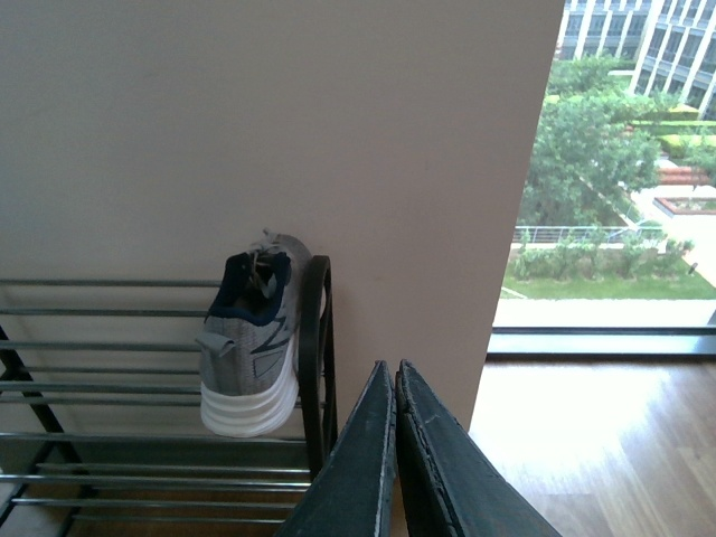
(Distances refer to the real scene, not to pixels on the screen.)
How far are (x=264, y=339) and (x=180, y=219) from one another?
0.921ft

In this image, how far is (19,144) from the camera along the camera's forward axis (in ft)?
1.631

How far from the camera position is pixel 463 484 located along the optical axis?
0.064m

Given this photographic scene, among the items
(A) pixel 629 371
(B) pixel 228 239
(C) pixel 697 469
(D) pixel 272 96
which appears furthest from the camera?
(A) pixel 629 371

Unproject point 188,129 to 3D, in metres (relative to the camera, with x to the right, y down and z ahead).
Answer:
(-0.187, -0.160, 0.490)

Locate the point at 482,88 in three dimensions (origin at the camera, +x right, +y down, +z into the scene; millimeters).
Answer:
(132, -196, 471)

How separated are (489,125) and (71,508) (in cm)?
88.5

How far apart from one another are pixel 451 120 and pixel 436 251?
169mm

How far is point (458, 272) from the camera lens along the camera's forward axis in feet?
1.988

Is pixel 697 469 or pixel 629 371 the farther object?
pixel 629 371

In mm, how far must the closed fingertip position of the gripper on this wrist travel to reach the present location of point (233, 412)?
276

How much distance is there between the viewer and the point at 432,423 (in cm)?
7.6

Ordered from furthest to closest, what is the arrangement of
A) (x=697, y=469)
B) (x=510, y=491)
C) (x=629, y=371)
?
1. (x=629, y=371)
2. (x=697, y=469)
3. (x=510, y=491)

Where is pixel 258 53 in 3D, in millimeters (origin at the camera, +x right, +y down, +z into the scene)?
(-100, -223, 448)

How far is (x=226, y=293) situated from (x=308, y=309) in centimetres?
7.9

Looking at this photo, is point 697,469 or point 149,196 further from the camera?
point 697,469

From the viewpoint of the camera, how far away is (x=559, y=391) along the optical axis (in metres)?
1.100

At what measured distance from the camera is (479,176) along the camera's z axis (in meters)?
0.527

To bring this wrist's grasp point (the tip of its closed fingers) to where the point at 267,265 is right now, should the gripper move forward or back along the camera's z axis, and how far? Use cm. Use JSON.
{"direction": "forward", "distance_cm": 32.7}

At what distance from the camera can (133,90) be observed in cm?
46.6

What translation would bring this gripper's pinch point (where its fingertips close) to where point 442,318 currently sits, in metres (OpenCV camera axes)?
(0.115, 0.043, 0.550)

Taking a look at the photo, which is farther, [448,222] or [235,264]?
[448,222]

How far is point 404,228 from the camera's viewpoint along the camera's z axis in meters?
0.565

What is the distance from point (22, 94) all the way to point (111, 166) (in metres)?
0.105

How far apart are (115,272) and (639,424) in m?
1.118

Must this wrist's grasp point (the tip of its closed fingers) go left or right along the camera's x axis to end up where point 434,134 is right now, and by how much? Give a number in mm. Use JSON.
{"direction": "right", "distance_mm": 78}

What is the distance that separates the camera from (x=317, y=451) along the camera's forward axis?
1.526ft
